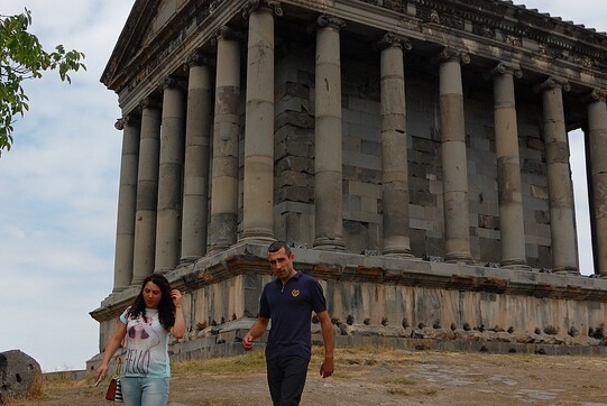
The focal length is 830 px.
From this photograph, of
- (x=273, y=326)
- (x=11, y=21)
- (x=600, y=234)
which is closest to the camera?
(x=273, y=326)

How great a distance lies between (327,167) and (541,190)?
9369 mm

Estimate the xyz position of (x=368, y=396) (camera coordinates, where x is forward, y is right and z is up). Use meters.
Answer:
(11.99, 0.94, -2.79)

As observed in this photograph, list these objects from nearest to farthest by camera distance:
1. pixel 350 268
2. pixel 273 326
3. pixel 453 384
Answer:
pixel 273 326 < pixel 453 384 < pixel 350 268

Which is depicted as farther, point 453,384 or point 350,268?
point 350,268

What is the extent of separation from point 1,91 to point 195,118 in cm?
1178

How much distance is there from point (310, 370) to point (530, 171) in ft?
46.1

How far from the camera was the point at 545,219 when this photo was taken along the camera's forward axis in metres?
25.3

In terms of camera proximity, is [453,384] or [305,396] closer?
[305,396]

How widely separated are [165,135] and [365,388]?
13.3m

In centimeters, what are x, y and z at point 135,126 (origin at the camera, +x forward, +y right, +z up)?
(2731, -547, 250)

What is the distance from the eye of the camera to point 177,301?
7807 mm

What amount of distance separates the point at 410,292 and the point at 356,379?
6000mm

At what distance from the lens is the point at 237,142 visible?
66.4ft

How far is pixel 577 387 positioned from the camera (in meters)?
13.8

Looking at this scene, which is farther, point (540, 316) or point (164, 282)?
point (540, 316)

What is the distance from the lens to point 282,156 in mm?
21307

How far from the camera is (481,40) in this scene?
22.9 m

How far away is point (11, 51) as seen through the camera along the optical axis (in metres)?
10.7

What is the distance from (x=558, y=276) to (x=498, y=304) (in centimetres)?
231

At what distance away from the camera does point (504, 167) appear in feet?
74.3

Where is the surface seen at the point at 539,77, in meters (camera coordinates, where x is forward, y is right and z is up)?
(24.38, 6.98, 3.70)

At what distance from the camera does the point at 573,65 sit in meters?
24.7
